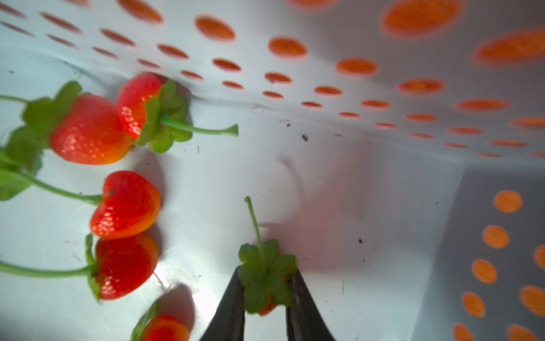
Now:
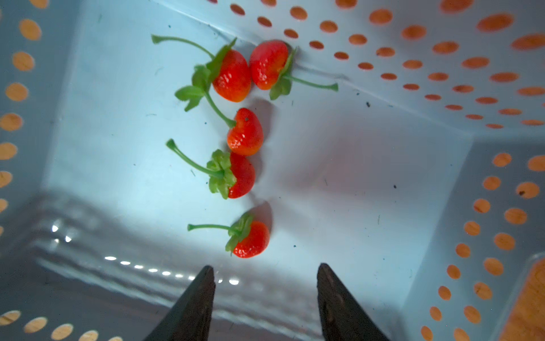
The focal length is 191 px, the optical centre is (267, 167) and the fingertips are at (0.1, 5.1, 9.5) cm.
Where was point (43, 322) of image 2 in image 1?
out of view
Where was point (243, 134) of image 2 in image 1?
[112, 212]
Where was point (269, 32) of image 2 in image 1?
[141, 64]
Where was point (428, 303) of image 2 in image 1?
out of view
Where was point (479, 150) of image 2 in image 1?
[473, 180]
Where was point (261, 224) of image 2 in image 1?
[169, 325]
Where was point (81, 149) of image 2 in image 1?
out of view
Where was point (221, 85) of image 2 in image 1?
[66, 150]
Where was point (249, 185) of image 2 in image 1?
[146, 271]
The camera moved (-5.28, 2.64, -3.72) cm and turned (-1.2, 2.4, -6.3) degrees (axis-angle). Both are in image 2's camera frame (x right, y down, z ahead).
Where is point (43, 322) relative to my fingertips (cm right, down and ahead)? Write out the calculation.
In image 1: out of view, so can't triangulate
Depth ≈ 11.3 cm
Right of the camera ≈ -13.3 cm
Down from the camera ≈ 8.6 cm
From the fingertips = (right, down, depth) - fingertips = (-13.3, 8.6, 11.3) - (0.1, 5.1, 9.5) = (-13.4, 3.5, 1.8) cm
Between the fingers? no
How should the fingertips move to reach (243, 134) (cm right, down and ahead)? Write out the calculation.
In image 1: (112, 212)
Lens distortion: small
Without the rotation = (112, 212) rotated by (1.2, -2.4, 6.3) degrees = (95, 191)
Parallax in x = 95 - 243 = -148 px
Pixels from centre = 95 - 267 = -172 px
Depth = (focal length * move right - pixels from centre * move ahead) / parallax = (191 * (-5.28) - (-172) * (-3.72)) / (-148) = (-1008.48 - 639.84) / (-148) = -1648.32 / (-148) = 11.1 cm
Right of the camera = (x - centre x) * depth / focal length = (243 - 267) * 11.1 / 191 = -1.4 cm
Down from the camera = (y - centre y) * depth / focal length = (134 - 167) * 11.1 / 191 = -1.9 cm
From the fingertips = (right, down, depth) - fingertips = (-1.4, -1.9, 11.1) - (0.1, 5.1, 9.5) = (-1.5, -7.0, 1.6) cm
Between the fingers? no
